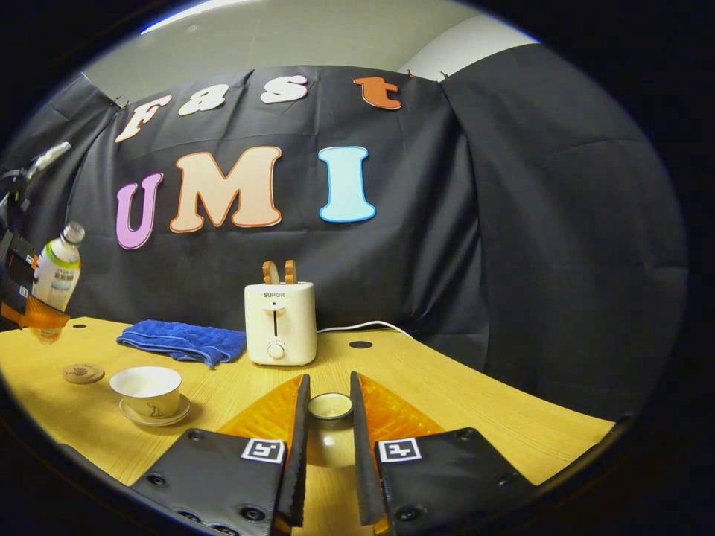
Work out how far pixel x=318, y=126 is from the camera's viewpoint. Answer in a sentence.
From where the picture was taken, pixel x=318, y=126 is about 756 mm away.
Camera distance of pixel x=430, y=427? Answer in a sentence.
From the lens, pixel x=430, y=427 is about 77 mm away.
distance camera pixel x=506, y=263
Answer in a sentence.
From the lens, pixel x=506, y=263 is about 718 mm away.
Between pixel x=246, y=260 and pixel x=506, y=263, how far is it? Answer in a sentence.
The vector from pixel x=506, y=263 to pixel x=246, y=260 has a length of 870 mm.
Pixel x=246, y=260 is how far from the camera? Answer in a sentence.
The camera sees pixel x=246, y=260 at a depth of 704 mm.
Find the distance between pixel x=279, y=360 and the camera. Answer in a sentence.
The depth of pixel x=279, y=360 is 401 mm.
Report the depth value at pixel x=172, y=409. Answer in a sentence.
Pixel x=172, y=409 is at a depth of 159 mm.
